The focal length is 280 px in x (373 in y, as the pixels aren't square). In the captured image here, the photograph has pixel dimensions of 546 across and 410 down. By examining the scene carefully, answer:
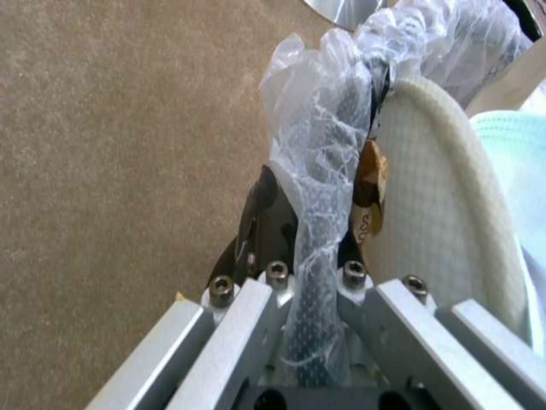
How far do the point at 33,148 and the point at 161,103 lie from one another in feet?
0.586

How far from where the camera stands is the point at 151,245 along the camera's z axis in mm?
386

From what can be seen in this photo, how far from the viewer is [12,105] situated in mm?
356

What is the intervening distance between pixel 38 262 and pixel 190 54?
13.74 inches

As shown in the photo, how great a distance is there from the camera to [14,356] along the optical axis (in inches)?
11.44

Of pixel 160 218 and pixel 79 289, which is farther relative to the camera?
pixel 160 218

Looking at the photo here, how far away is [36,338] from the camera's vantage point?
0.302 meters

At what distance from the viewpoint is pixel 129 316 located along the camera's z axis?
0.349 meters

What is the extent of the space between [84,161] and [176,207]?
0.424ft

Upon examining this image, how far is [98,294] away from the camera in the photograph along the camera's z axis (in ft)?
1.119

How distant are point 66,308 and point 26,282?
0.048m

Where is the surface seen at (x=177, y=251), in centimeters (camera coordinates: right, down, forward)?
(-13.7, 4.8, 40.0)

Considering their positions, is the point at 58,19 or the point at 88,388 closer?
the point at 88,388

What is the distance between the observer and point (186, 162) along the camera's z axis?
1.472 feet

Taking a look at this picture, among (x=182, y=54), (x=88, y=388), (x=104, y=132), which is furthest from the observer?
(x=182, y=54)

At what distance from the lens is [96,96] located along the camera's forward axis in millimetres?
410

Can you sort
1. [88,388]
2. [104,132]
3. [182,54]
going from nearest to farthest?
[88,388] → [104,132] → [182,54]

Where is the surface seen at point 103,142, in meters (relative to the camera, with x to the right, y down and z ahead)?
(-0.243, -0.070, 0.396)

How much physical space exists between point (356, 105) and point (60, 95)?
0.438 metres

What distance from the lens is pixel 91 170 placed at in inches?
14.89

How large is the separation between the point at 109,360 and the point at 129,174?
0.189m

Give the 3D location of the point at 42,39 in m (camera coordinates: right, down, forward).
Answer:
(-0.335, -0.183, 0.398)
